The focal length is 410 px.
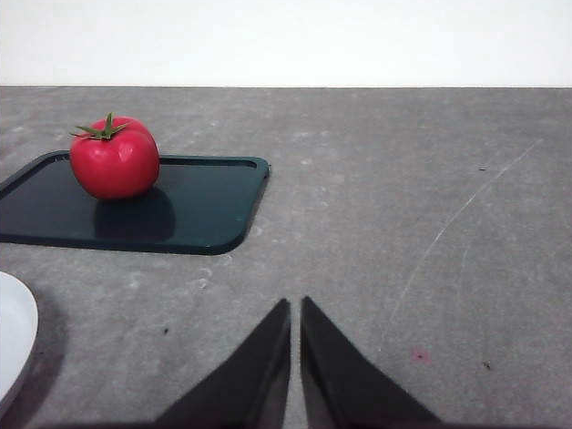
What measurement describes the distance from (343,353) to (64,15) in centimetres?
77.9

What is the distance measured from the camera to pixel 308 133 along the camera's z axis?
53.0 centimetres

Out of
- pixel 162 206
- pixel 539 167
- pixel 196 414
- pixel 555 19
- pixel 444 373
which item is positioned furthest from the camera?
pixel 555 19

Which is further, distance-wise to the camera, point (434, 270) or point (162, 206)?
point (162, 206)

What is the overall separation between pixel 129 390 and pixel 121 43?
2.040 feet

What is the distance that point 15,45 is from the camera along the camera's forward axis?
2.332 feet

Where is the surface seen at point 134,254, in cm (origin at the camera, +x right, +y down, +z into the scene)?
(-12.3, 3.3, 33.7)

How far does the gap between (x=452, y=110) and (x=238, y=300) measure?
17.49 inches

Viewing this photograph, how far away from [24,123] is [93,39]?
0.194m

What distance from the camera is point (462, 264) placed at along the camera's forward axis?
31.0cm

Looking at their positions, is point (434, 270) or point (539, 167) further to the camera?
point (539, 167)

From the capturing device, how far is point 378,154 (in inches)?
18.62

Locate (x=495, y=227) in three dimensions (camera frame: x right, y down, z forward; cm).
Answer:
(17.7, 1.1, 34.7)

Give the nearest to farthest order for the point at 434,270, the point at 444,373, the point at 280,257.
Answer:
the point at 444,373 < the point at 434,270 < the point at 280,257

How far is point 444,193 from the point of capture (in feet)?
1.298

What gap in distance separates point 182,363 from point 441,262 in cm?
19.9

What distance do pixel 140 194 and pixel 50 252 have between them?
0.091 m

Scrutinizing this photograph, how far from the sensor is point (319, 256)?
0.325m

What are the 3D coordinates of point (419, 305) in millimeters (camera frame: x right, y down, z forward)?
(90, 62, 277)

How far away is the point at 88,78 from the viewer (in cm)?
73.0

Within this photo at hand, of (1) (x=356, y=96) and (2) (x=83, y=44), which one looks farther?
(2) (x=83, y=44)

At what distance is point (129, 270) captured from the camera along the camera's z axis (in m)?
0.321

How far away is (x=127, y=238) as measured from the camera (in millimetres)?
348
